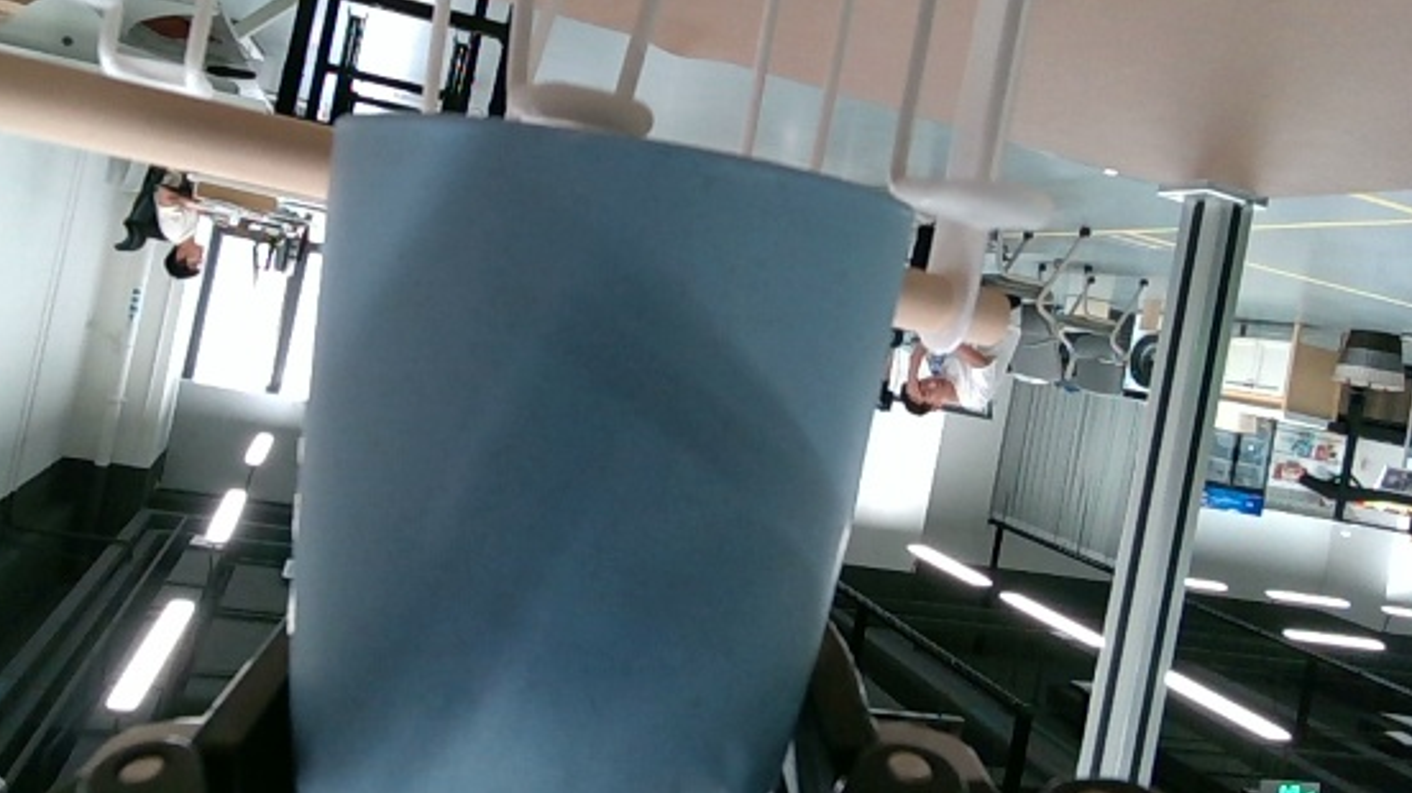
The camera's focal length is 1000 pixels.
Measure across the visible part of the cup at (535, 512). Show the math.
Actual span ≈ 7.0 cm
Edge pixels: (298, 487), (842, 546)
Span in pixels = √((842 − 298)² + (546 − 487)²) = 547 px
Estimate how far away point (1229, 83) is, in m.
0.536
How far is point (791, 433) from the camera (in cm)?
11.5
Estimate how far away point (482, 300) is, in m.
0.107
